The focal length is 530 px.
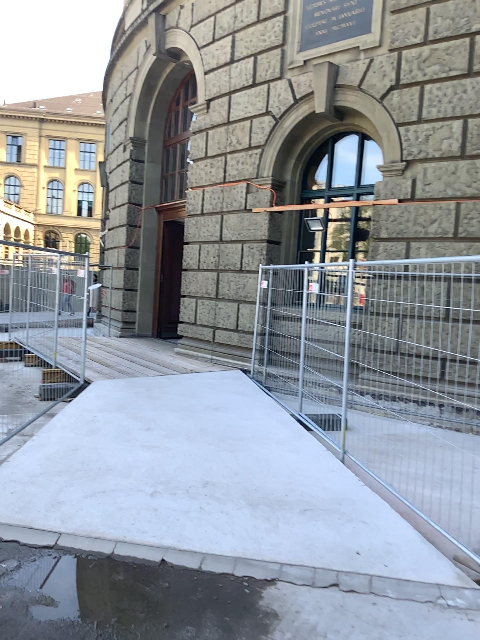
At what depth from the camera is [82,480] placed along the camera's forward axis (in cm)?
422

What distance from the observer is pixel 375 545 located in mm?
3498

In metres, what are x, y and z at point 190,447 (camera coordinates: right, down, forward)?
(-0.46, 1.25, 4.96)

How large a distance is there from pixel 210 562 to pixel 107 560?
2.03 ft

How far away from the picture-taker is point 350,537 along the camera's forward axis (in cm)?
357

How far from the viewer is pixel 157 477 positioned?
14.2ft

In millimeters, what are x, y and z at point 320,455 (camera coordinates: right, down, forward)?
(760, 1333, 4992)

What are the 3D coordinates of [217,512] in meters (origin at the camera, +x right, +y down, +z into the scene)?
(-0.16, 1.44, 3.83)

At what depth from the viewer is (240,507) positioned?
3920 mm

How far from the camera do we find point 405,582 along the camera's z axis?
313 cm

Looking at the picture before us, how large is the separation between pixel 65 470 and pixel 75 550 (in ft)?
3.85

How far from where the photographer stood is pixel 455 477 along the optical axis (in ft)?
15.3

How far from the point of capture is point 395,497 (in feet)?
14.2

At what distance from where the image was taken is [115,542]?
132 inches
